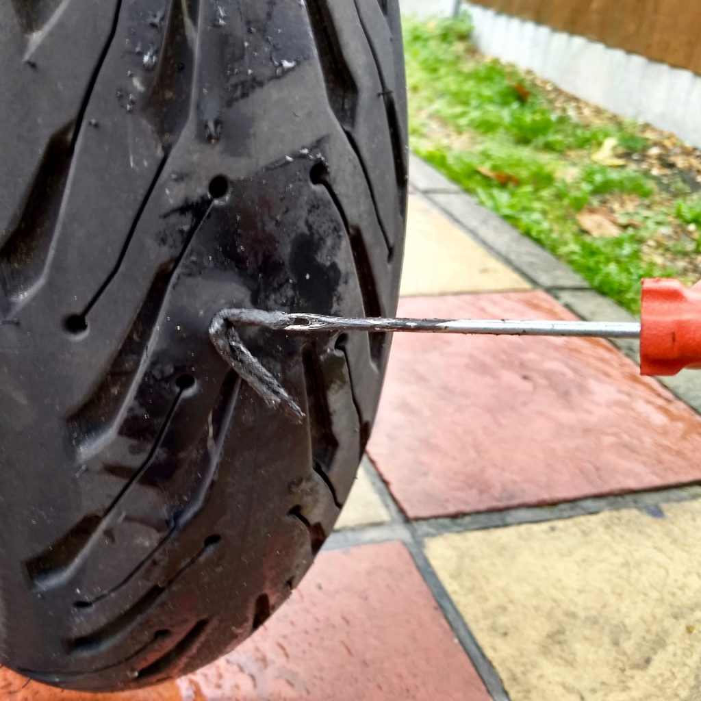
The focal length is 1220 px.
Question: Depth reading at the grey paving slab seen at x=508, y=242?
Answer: approx. 1.28m

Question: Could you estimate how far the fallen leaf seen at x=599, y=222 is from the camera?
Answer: approx. 1.31m

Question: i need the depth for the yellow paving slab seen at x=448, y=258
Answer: approx. 1.23m

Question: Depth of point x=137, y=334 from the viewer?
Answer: approx. 0.63m

